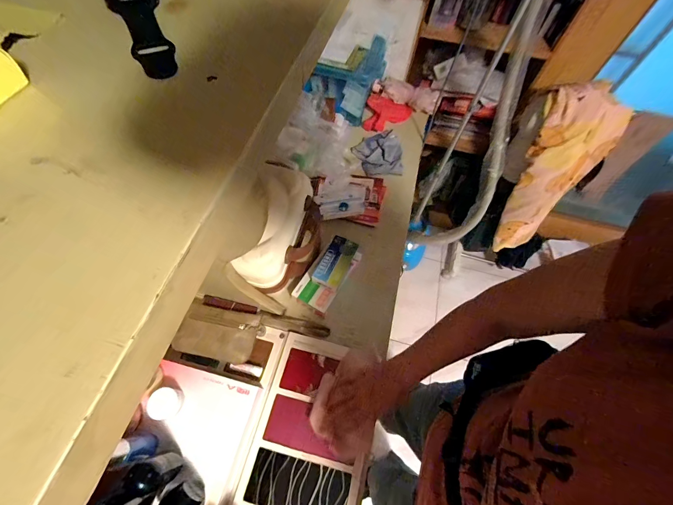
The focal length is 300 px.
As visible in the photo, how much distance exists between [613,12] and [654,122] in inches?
13.54

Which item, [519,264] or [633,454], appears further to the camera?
[519,264]

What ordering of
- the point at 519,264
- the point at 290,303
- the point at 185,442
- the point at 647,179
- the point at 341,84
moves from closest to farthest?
the point at 185,442 → the point at 290,303 → the point at 341,84 → the point at 647,179 → the point at 519,264

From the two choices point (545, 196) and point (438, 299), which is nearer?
point (545, 196)

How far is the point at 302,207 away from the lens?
69.8 centimetres

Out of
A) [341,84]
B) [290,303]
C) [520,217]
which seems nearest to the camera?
[290,303]

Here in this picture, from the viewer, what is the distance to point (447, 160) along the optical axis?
147.4cm

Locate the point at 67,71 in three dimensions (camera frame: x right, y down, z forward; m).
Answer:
(-0.174, -0.117, 0.191)

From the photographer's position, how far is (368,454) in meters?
0.562

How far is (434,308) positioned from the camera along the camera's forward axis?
5.523 ft

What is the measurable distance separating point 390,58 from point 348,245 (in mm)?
832

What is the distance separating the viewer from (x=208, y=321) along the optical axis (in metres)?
0.634

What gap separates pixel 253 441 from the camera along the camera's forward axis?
566 mm

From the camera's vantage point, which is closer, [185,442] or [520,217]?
[185,442]

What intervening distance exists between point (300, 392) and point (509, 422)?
0.428 metres

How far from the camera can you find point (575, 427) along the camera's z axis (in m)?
0.223

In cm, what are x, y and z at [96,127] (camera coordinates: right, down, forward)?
(-13.8, -7.2, 17.1)

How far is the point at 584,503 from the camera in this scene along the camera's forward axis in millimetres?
201

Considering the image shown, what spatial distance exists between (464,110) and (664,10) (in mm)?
585

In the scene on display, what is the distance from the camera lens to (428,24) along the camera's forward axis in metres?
1.024

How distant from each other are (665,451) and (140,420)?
634 millimetres

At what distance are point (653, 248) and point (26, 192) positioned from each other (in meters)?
0.421

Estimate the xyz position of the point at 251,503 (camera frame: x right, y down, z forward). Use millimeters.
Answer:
(-151, 443, 522)
